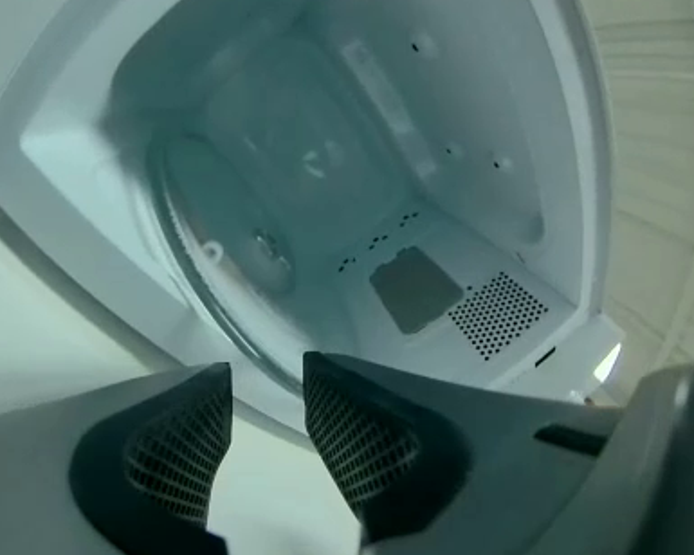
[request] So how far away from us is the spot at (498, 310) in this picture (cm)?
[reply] 24.1
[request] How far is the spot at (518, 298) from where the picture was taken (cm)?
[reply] 23.8
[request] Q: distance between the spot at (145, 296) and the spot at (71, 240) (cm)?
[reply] 3.5
